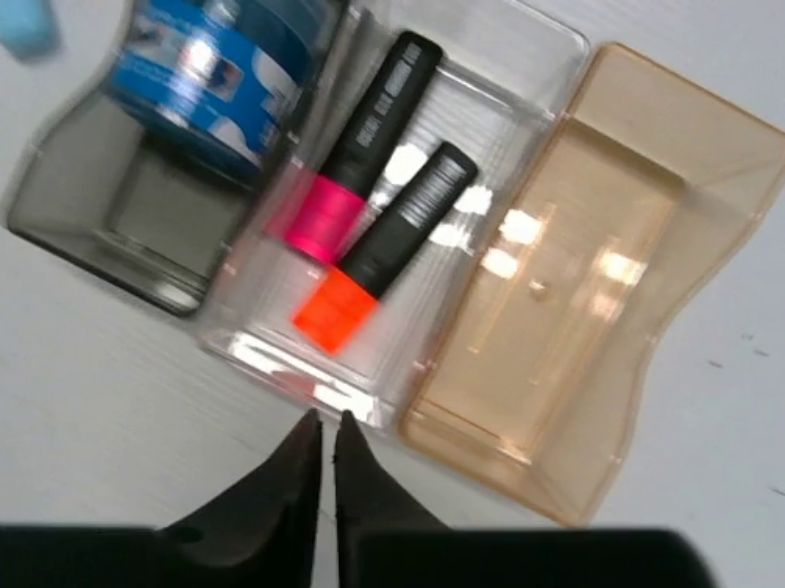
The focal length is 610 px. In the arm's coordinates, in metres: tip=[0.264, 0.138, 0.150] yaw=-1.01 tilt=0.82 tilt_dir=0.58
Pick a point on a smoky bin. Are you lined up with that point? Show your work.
Smoky bin: pixel (91, 223)
Where the gripper would land if lowered straight down: (347, 369)
Offset right in the picture ≈ -0.118 m
Offset up in the picture ≈ 0.067 m
Picture right, in the arm's axes = (cos(yaw), sin(yaw)) = (cos(-1.01), sin(-1.01)) = (0.532, -0.847)
Picture up, in the arm's axes = (-sin(yaw), cos(yaw)) = (0.847, 0.532)
Move = offset right × picture right + offset up × picture up = -0.118 × (0.532, -0.847) + 0.067 × (0.847, 0.532) = (-0.006, 0.136) m
Target = tip + move = (0.264, 0.138) + (-0.006, 0.136) = (0.258, 0.274) m
Distance to move = √((-0.006)² + 0.136²) = 0.136 m
Lined up (within 0.02 m)? 0.136 ≥ 0.02, so no
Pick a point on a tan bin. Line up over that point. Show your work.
Tan bin: pixel (667, 191)
Where the gripper would land if lowered straight down: (347, 369)
Offset right in the picture ≈ 0.146 m
Offset up in the picture ≈ 0.083 m
Picture right, in the arm's axes = (cos(yaw), sin(yaw)) = (cos(-1.01), sin(-1.01)) = (0.532, -0.847)
Picture up, in the arm's axes = (-sin(yaw), cos(yaw)) = (0.847, 0.532)
Move = offset right × picture right + offset up × picture up = 0.146 × (0.532, -0.847) + 0.083 × (0.847, 0.532) = (0.148, -0.080) m
Target = tip + move = (0.264, 0.138) + (0.148, -0.080) = (0.412, 0.058) m
Distance to move = √(0.148² + (-0.080)²) = 0.168 m
Lined up before moving (within 0.02 m)? 0.168 ≥ 0.02, so no
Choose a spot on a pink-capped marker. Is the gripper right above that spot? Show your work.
Pink-capped marker: pixel (355, 145)
Where the gripper would land if lowered straight down: (347, 369)
Offset right in the picture ≈ 0.003 m
Offset up in the picture ≈ 0.096 m
Picture right, in the arm's axes = (cos(yaw), sin(yaw)) = (cos(-1.01), sin(-1.01)) = (0.532, -0.847)
Picture up, in the arm's axes = (-sin(yaw), cos(yaw)) = (0.847, 0.532)
Move = offset right × picture right + offset up × picture up = 0.003 × (0.532, -0.847) + 0.096 × (0.847, 0.532) = (0.083, 0.049) m
Target = tip + move = (0.264, 0.138) + (0.083, 0.049) = (0.347, 0.187) m
Distance to move = √(0.083² + 0.049²) = 0.096 m
Lined up (within 0.02 m)? 0.096 ≥ 0.02, so no
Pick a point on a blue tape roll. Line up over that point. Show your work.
Blue tape roll: pixel (222, 66)
Where the gripper would land if lowered straight down: (347, 369)
Offset right in the picture ≈ -0.042 m
Offset up in the picture ≈ 0.113 m
Picture right, in the arm's axes = (cos(yaw), sin(yaw)) = (cos(-1.01), sin(-1.01)) = (0.532, -0.847)
Picture up, in the arm's axes = (-sin(yaw), cos(yaw)) = (0.847, 0.532)
Move = offset right × picture right + offset up × picture up = -0.042 × (0.532, -0.847) + 0.113 × (0.847, 0.532) = (0.073, 0.096) m
Target = tip + move = (0.264, 0.138) + (0.073, 0.096) = (0.337, 0.234) m
Distance to move = √(0.073² + 0.096²) = 0.121 m
Lined up before moving (within 0.02 m)? 0.121 ≥ 0.02, so no
